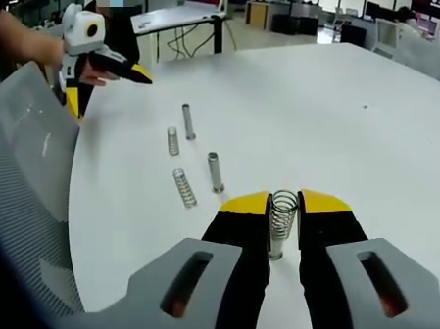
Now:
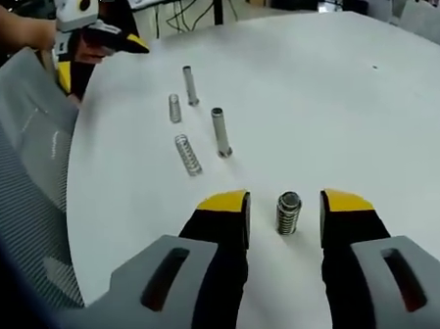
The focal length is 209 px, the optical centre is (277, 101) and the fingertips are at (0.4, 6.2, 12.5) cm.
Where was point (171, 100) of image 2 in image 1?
[169, 132]
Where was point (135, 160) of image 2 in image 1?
[136, 187]
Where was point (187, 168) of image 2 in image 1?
[183, 200]
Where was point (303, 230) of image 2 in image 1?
[287, 257]
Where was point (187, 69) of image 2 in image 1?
[186, 107]
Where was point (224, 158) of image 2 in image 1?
[218, 193]
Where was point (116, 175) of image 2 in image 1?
[117, 200]
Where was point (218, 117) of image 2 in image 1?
[213, 161]
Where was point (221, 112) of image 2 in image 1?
[216, 156]
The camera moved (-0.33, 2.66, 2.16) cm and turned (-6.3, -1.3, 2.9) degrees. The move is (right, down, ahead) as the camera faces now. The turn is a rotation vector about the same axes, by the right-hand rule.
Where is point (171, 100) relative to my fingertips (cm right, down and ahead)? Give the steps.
In image 1: (169, 132)
Lens distortion: too large to triangulate
Depth by eye ~ 28.4 cm
Right of the camera ~ -16.1 cm
Down from the camera ~ -0.1 cm
From the fingertips = (right, down, depth) - fingertips = (-16.1, -0.1, 28.4) - (0.4, 6.2, 12.5) = (-16.5, -6.3, 15.9) cm
Is that point where the fingertips would close? no
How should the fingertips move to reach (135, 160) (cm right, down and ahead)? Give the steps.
In image 1: (136, 187)
Lens distortion: too large to triangulate
Depth by eye ~ 19.7 cm
Right of the camera ~ -16.8 cm
Down from the camera ~ 7.0 cm
From the fingertips = (right, down, depth) - fingertips = (-16.8, 7.0, 19.7) - (0.4, 6.2, 12.5) = (-17.2, 0.8, 7.2) cm
Is that point where the fingertips would close? no
